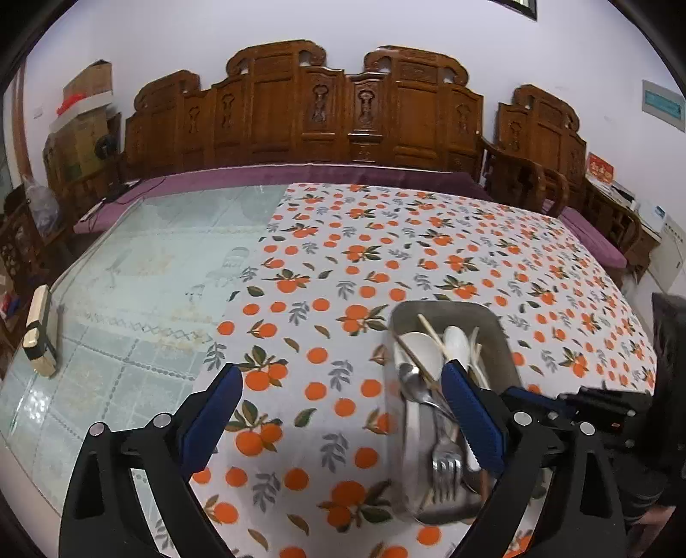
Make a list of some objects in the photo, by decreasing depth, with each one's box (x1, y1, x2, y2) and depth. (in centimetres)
1. purple seat cushion: [74, 164, 492, 234]; 102.7 cm
2. carved wooden sofa: [125, 40, 544, 191]; 101.8 cm
3. metal spoon: [398, 363, 456, 422]; 22.0 cm
4. orange print tablecloth: [191, 184, 655, 558]; 18.6 cm
5. gray metal tray: [384, 301, 521, 525]; 18.3 cm
6. metal fork: [432, 411, 463, 503]; 18.0 cm

